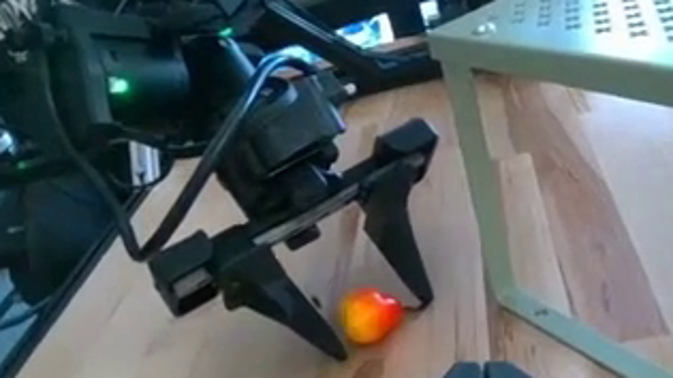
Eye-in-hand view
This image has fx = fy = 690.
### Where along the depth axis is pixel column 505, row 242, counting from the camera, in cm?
~36.3 cm

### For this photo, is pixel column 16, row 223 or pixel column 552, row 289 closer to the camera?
Pixel column 552, row 289

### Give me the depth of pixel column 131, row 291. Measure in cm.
~53.0 cm

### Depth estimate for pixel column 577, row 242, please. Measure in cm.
~40.0 cm

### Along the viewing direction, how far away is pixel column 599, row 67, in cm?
~22.7 cm

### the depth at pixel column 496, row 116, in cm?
~60.0 cm

